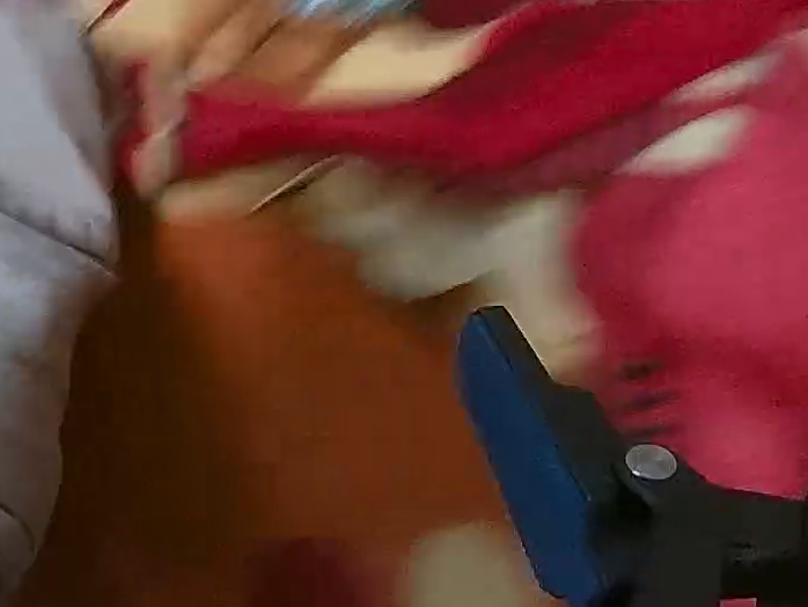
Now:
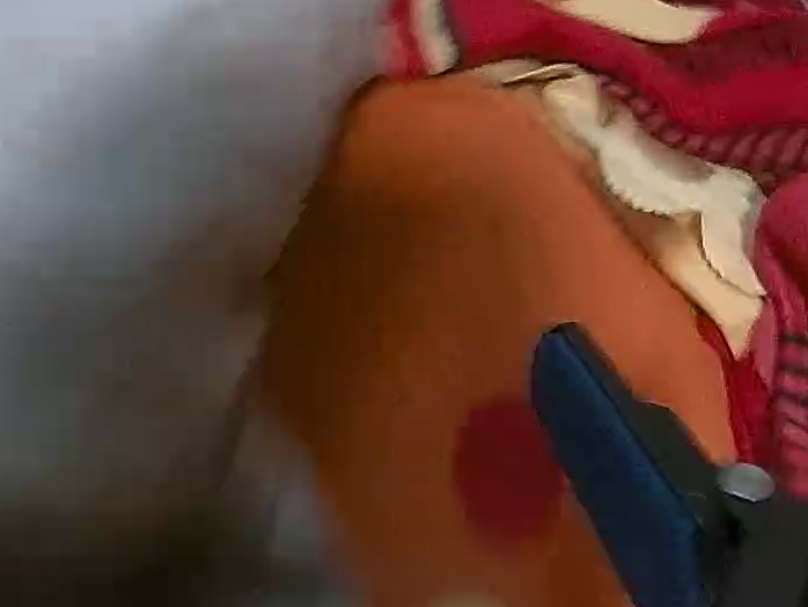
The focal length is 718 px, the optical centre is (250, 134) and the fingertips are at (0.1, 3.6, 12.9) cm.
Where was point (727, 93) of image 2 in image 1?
[504, 121]
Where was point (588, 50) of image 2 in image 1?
[341, 137]
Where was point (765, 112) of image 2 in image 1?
[550, 129]
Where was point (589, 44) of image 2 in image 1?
[342, 132]
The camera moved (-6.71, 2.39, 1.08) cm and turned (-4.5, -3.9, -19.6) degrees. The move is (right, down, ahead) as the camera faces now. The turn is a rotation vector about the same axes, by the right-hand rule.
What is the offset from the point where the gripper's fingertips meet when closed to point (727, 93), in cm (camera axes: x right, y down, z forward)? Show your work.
Same point in image 1: (504, 121)
Lens distortion: too large to triangulate
Depth: about 21.2 cm
Right of the camera: about 16.8 cm
Down from the camera: about -1.4 cm
Offset = (right, down, depth) - fingertips = (16.8, -1.4, 21.2) - (0.1, 3.6, 12.9) = (16.7, -5.0, 8.3) cm
Between the fingers? no
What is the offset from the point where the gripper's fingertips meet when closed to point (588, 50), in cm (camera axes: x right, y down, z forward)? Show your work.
Same point in image 1: (341, 137)
Lens distortion: too large to triangulate
Depth: about 22.1 cm
Right of the camera: about 11.4 cm
Down from the camera: about -2.8 cm
Offset = (right, down, depth) - fingertips = (11.4, -2.8, 22.1) - (0.1, 3.6, 12.9) = (11.3, -6.4, 9.2) cm
Between the fingers? no
